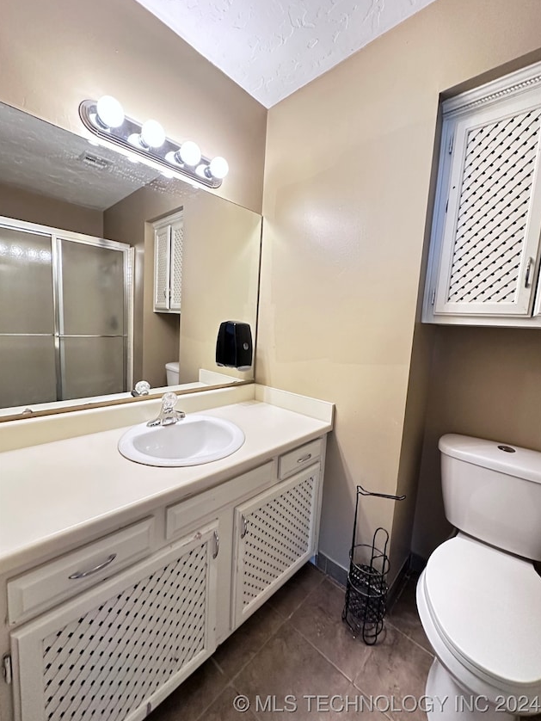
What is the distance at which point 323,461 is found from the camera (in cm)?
147

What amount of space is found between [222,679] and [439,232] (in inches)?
72.5

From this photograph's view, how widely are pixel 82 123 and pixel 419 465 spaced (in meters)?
2.01

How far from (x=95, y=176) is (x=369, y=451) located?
1575 mm

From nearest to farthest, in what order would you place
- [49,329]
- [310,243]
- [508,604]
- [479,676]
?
[479,676], [508,604], [49,329], [310,243]

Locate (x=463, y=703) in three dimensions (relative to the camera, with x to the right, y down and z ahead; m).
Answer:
(0.59, 1.05, 0.92)

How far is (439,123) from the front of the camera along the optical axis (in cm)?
111

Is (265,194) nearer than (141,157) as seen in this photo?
No

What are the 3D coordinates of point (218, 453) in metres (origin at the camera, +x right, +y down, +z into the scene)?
(-0.18, 0.32, 1.02)

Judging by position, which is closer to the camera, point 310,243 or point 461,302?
point 461,302

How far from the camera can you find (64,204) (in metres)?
1.07

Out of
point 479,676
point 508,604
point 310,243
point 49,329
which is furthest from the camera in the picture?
point 310,243

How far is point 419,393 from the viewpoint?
133cm

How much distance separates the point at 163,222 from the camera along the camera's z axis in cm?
136

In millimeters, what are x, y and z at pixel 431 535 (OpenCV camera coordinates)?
(816, 887, 1512)

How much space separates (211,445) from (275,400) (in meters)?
0.48

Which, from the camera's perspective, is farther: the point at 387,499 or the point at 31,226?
the point at 387,499

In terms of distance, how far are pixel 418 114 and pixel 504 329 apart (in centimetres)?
92

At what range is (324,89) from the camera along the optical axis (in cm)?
137

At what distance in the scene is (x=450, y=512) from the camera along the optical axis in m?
1.24

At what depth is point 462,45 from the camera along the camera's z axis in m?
1.01

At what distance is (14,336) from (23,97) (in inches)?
29.8

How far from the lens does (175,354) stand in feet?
4.83
